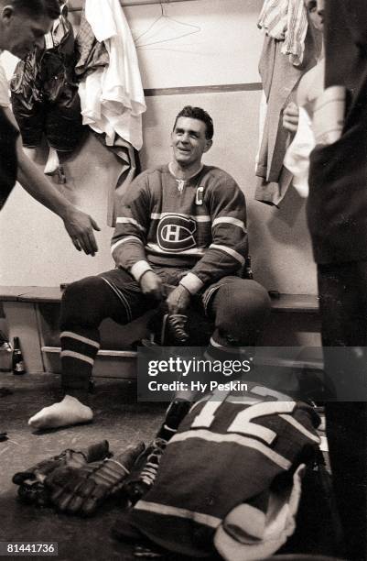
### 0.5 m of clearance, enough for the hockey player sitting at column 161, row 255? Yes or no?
no

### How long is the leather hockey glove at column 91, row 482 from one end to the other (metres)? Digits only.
0.34

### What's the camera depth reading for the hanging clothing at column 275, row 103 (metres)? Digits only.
3.21

